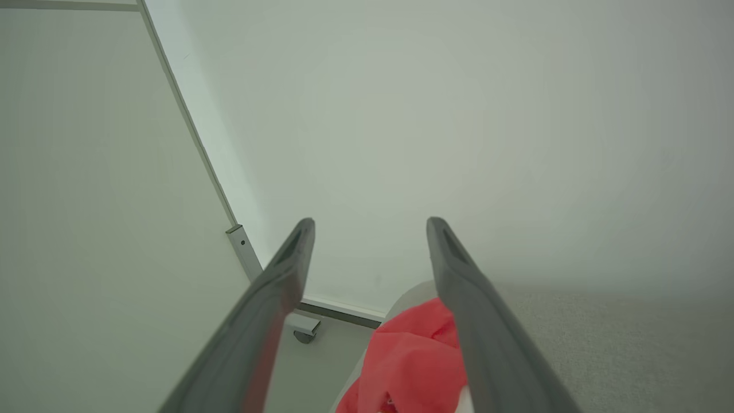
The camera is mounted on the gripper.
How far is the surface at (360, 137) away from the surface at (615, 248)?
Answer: 47.0 centimeters
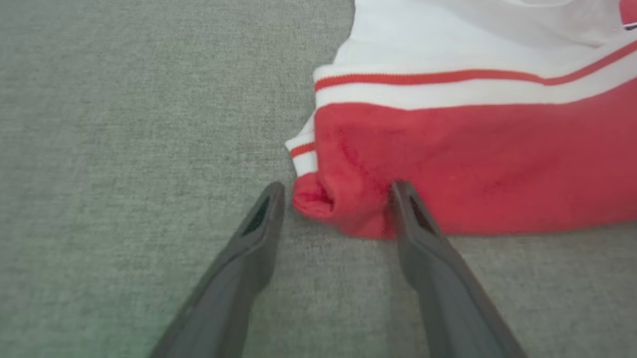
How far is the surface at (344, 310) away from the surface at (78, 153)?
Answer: 10.1 centimeters
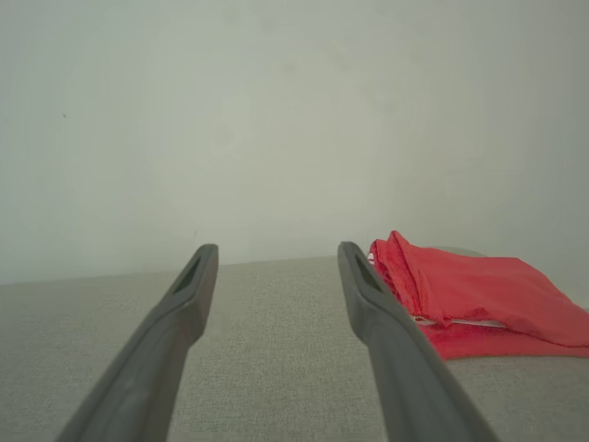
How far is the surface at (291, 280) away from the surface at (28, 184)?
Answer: 55.8 centimeters
